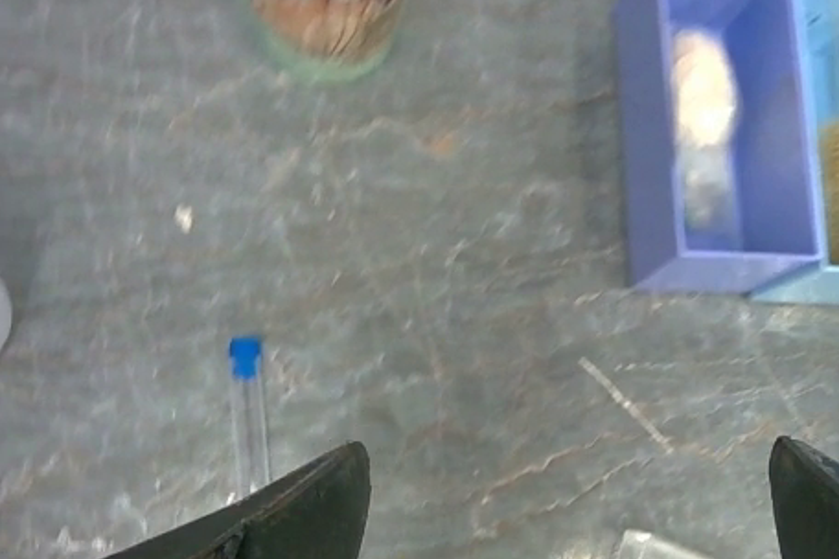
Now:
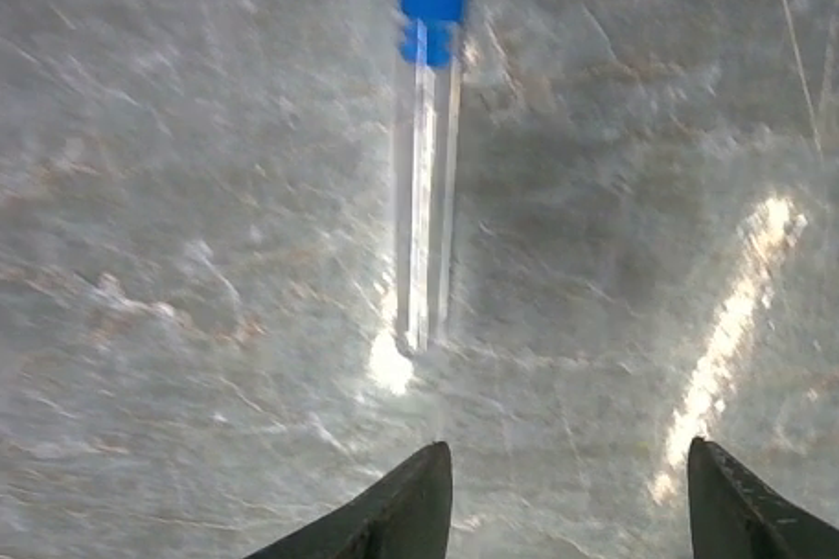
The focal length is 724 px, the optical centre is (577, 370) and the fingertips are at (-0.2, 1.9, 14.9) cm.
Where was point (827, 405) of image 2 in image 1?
[496, 503]
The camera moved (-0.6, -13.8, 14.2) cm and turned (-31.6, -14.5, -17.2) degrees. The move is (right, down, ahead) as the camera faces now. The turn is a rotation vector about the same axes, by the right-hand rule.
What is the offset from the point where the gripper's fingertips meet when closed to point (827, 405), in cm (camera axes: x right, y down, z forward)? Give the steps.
In image 1: (496, 503)
Lens distortion: small
With the camera's turn undone = (496, 503) rotated by (31.6, 14.5, 17.2) degrees = (709, 90)
Disparity in y = 90 - 405 = -315 px
Pixels from centre = 90 - 370 = -280 px
Depth = (focal length * move down - pixels from centre * move ahead) / disparity = (724 * (-13.8) - (-280) * 14.2) / (-315) = (-9991.2 - (-3976)) / (-315) = -6015.2 / (-315) = 19.1 cm
Right of the camera = (x - centre x) * depth / focal length = (827 - 577) * 19.1 / 724 = 6.6 cm
Down from the camera = (y - centre y) * depth / focal length = (405 - 370) * 19.1 / 724 = 0.9 cm
Offset = (right, down, depth) - fingertips = (6.6, 0.9, 19.1) - (-0.2, 1.9, 14.9) = (6.8, -1.0, 4.2) cm
If I closed now, would that point be between the fingertips? no
